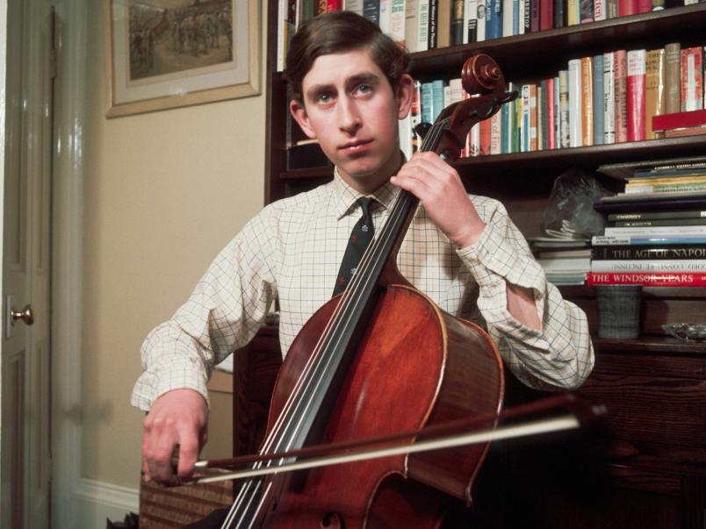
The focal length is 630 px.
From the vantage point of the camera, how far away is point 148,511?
5.96ft

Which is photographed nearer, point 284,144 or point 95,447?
point 284,144

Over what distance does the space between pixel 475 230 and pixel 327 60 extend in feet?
1.25

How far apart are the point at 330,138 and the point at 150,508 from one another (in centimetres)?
132

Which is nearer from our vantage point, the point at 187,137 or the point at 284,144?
the point at 284,144

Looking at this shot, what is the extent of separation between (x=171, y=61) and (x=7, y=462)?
1322 mm

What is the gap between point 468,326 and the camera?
2.65 feet

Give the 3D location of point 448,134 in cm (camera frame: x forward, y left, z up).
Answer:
(100, -15, 21)

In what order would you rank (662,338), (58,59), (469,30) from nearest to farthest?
(662,338) → (469,30) → (58,59)

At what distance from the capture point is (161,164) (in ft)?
7.21

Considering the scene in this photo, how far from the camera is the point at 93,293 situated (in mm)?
2347

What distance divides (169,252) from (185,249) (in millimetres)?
78

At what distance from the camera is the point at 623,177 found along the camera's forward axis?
141 centimetres

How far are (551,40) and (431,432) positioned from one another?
1162 millimetres

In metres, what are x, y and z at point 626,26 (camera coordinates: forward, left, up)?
(1.30, -0.57, 0.49)

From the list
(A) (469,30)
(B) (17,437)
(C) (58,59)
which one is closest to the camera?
(A) (469,30)

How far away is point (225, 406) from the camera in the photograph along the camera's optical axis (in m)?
1.96

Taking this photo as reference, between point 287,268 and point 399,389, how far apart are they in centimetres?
48

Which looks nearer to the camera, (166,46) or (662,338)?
(662,338)

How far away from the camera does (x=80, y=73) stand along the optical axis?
2.30 metres

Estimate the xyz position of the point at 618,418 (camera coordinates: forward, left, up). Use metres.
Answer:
(1.17, -0.50, -0.29)

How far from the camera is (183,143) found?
7.04 ft

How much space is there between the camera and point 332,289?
3.66 ft
